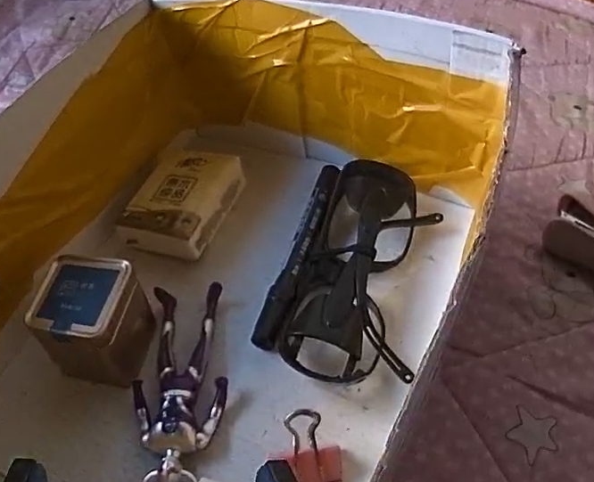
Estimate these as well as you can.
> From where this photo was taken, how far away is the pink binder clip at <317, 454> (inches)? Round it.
about 9 inches
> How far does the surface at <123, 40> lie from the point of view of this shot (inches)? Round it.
about 12 inches
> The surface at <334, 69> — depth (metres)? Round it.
about 0.32 metres
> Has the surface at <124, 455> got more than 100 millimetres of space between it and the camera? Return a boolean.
true
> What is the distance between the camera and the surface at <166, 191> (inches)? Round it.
about 13 inches
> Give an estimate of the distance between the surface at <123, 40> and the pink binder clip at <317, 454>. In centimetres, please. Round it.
about 26 centimetres
